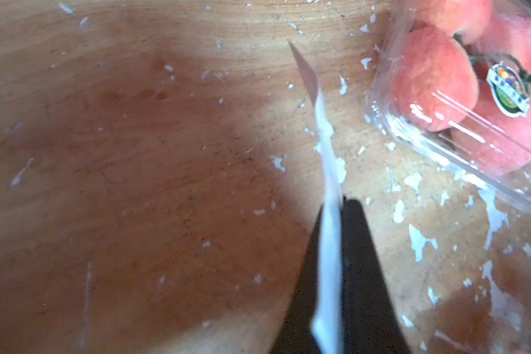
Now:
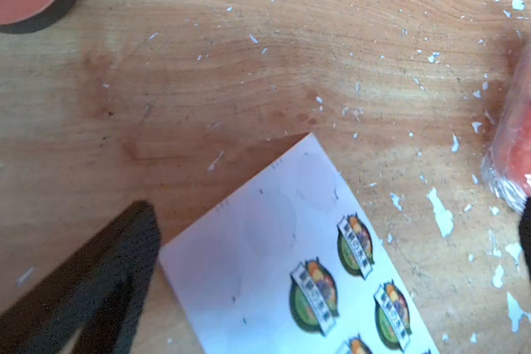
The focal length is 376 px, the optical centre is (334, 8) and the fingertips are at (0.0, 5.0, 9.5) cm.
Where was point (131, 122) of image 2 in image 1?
out of view
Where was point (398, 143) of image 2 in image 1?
[275, 99]
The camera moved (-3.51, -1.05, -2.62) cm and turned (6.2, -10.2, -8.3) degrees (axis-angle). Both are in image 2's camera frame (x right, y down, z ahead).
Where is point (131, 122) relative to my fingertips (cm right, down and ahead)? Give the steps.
Match in image 1: out of view, so can't triangulate
Depth ≈ 15.1 cm
Right of the camera ≈ -8.2 cm
Down from the camera ≈ 4.3 cm
From the fingertips = (right, down, depth) - fingertips = (-8.2, 4.3, 15.1) - (0.0, 5.0, 9.5) = (-8.2, -0.7, 5.6) cm
Between the fingers? no
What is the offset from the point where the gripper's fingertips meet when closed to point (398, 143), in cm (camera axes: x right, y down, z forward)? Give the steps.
Match in image 1: (275, 99)
Lens distortion: small
With the camera's turn undone = (275, 99) rotated by (-6.2, 10.2, 8.3) degrees = (326, 137)
Shift in x = 326 - 398 = -72 px
Pixels from centre = 326 - 334 = -8 px
Depth = (focal length × move right - pixels from centre × move ahead) / shift = (376 × (-3.51) - (-8) × (-2.62)) / (-72) = (-1319.76 - 20.96) / (-72) = -1340.72 / (-72) = 18.6 cm
Right of the camera ≈ 3.2 cm
Down from the camera ≈ 6.3 cm
From the fingertips = (right, down, depth) - fingertips = (3.2, 6.3, 18.6) - (0.0, 5.0, 9.5) = (3.2, 1.3, 9.1) cm
Between the fingers? no
